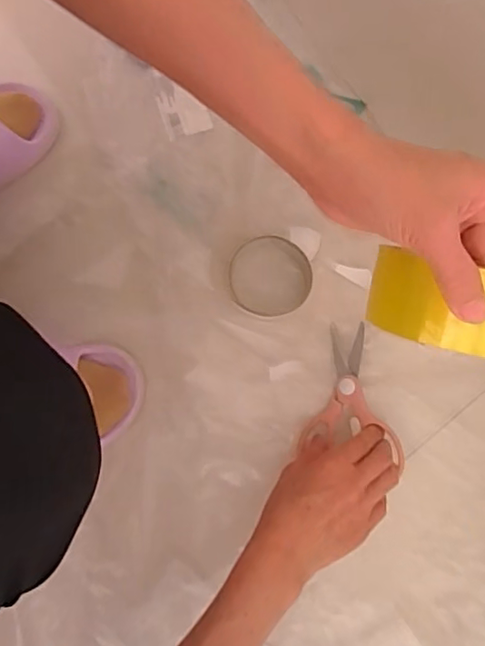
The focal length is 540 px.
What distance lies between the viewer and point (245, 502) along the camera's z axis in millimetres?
521

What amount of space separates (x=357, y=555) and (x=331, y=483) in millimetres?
112

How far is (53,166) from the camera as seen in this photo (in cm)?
55.2

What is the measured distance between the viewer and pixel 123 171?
0.547 meters

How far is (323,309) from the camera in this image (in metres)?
0.536

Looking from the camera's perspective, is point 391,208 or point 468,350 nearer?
point 391,208

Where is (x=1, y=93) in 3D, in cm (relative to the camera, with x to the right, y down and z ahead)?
(-24.9, -24.1, 55.5)

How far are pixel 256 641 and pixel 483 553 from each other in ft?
0.766

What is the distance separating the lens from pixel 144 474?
1.707 ft

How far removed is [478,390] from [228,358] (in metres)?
0.241

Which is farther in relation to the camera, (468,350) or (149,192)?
(149,192)

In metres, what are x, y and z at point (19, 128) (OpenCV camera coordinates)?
(-0.225, -0.200, 0.545)

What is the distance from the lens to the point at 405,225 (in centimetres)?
25.1

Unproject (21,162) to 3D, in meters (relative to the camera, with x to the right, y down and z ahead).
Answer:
(-0.222, -0.165, 0.545)

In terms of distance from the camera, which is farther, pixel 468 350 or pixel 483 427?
pixel 483 427

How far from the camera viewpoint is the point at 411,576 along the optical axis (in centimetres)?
49.6

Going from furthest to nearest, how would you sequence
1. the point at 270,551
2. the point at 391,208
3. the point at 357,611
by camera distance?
1. the point at 357,611
2. the point at 270,551
3. the point at 391,208

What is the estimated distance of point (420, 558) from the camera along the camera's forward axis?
1.633 ft

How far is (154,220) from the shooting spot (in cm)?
54.6

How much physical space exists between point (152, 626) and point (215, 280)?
1.001ft

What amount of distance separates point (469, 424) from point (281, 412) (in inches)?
7.01

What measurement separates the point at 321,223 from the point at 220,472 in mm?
260

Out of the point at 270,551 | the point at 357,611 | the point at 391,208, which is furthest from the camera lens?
the point at 357,611
